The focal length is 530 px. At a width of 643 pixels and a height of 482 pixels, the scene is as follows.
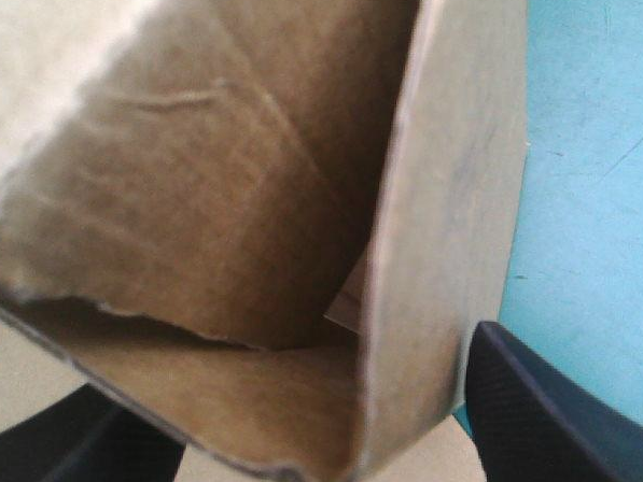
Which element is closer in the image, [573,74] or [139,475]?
[139,475]

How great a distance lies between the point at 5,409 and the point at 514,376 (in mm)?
299

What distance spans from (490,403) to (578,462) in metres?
0.034

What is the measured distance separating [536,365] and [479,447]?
2.7 cm

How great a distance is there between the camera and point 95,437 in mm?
74

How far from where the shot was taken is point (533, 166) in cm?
22.9

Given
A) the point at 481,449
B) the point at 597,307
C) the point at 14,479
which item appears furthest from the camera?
the point at 597,307

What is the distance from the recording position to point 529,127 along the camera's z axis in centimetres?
23.2

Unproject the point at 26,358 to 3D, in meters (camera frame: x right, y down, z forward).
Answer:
(-0.162, 0.065, 0.301)

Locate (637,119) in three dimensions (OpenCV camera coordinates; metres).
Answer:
(0.131, -0.050, 0.219)

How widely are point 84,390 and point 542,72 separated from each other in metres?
0.224

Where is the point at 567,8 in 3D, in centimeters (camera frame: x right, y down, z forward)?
(11.0, -10.5, 23.6)

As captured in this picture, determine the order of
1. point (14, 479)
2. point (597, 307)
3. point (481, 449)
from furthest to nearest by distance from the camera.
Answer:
point (597, 307), point (481, 449), point (14, 479)

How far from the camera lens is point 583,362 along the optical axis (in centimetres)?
21.1

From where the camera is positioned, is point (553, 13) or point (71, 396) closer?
point (71, 396)

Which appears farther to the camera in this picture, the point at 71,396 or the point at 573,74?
the point at 573,74

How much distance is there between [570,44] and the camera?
0.764 ft

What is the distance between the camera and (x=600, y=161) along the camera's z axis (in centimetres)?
22.1

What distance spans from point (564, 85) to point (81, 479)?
23.4 cm

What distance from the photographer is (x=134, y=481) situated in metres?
0.088

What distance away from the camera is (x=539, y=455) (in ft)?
0.285

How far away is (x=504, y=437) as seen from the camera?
10.1 centimetres

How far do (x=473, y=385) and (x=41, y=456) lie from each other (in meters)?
0.083
